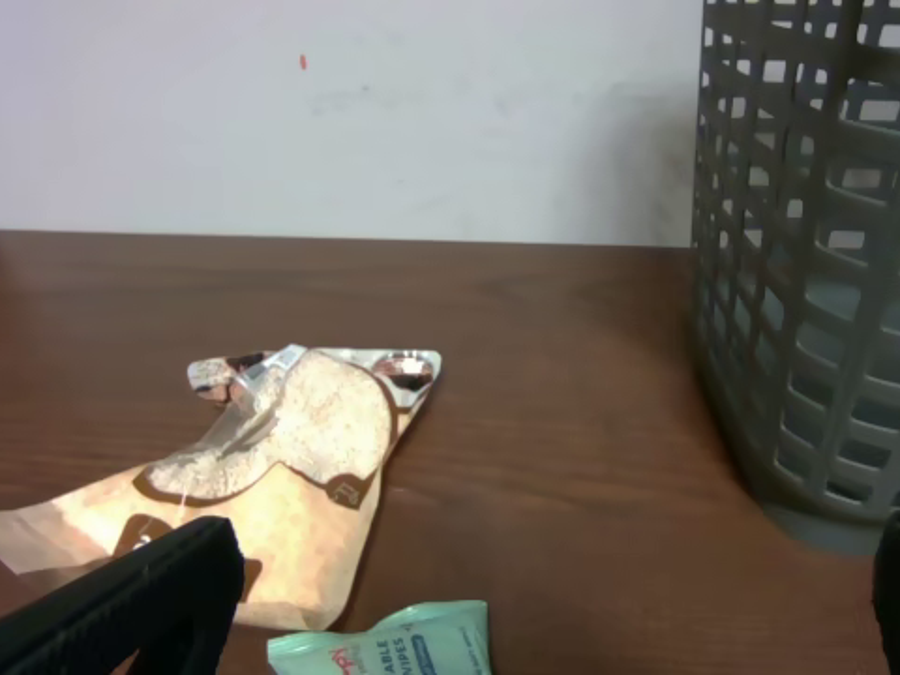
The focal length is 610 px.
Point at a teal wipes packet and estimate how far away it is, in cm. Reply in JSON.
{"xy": [430, 640], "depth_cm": 22.7}
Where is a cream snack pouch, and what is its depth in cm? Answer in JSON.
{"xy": [280, 471], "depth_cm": 31.0}
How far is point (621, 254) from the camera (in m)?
0.602
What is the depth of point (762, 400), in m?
0.295
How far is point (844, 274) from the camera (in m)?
0.219
